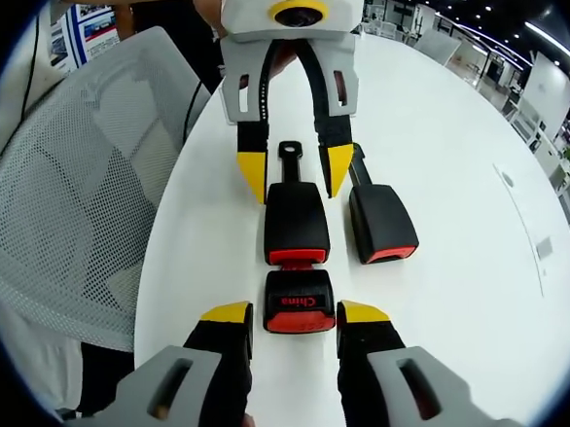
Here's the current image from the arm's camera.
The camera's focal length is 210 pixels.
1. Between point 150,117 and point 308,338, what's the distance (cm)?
34.5 cm.
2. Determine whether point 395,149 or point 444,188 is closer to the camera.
Point 444,188.
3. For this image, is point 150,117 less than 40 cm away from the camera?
Yes.
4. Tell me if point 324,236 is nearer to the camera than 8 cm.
No.
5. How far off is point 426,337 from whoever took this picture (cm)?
12.8 cm.
